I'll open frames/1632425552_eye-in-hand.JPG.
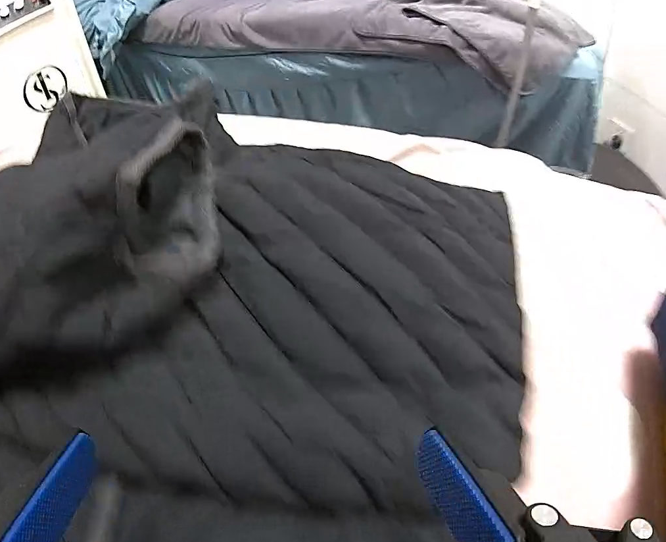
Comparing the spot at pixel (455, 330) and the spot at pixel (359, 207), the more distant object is the spot at pixel (359, 207).
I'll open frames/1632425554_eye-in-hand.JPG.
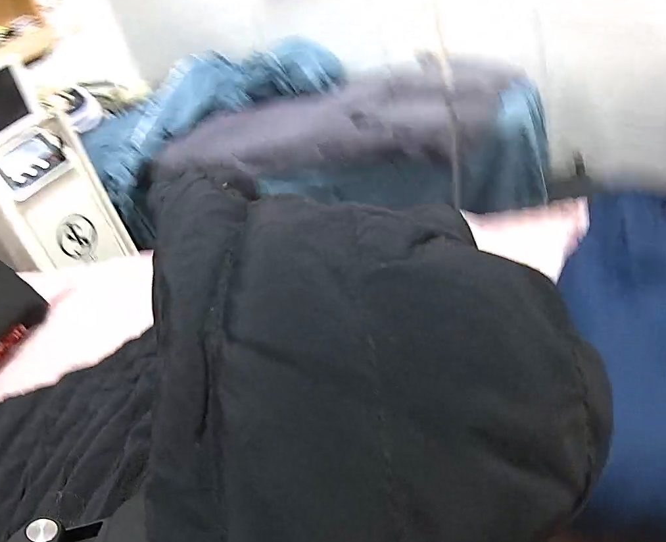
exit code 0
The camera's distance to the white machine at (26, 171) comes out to nine hundred seventy-six millimetres.
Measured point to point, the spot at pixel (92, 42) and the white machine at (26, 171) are one thousand six hundred eighty-one millimetres apart.
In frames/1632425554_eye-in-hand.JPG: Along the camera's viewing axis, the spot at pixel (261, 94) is one thousand five hundred four millimetres out.
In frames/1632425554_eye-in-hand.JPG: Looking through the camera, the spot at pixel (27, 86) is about one thousand thirty-six millimetres away.
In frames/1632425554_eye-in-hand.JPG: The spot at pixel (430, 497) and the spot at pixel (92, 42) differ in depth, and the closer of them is the spot at pixel (430, 497).
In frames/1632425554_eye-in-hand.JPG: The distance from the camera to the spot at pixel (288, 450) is sixty millimetres.
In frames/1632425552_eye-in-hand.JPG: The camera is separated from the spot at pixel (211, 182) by two hundred twelve millimetres.
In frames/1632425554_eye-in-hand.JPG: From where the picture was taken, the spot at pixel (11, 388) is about four hundred forty millimetres away.
